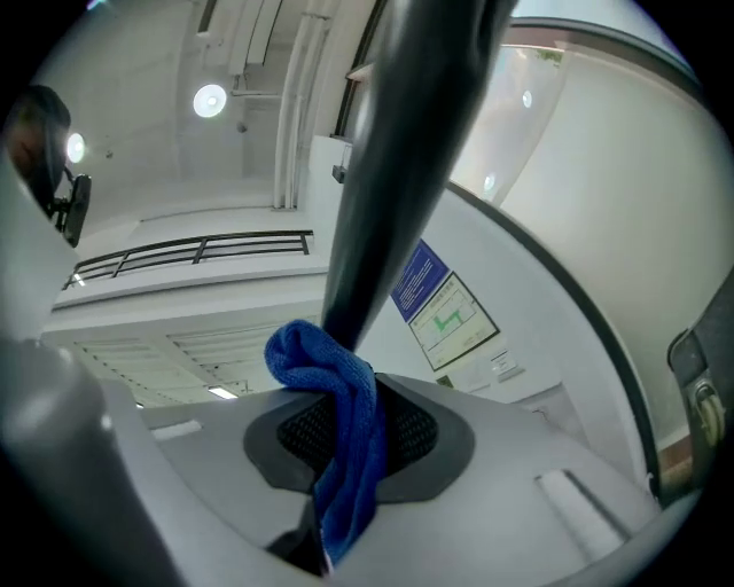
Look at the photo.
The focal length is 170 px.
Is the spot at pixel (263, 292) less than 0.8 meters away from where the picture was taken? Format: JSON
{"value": false}

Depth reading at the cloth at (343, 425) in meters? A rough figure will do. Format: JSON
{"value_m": 0.08}

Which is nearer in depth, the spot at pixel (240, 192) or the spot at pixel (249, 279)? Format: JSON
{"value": "spot at pixel (249, 279)"}

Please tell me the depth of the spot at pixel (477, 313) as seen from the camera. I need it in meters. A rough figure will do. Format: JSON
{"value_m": 0.42}

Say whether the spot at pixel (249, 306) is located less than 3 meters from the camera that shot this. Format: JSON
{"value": true}

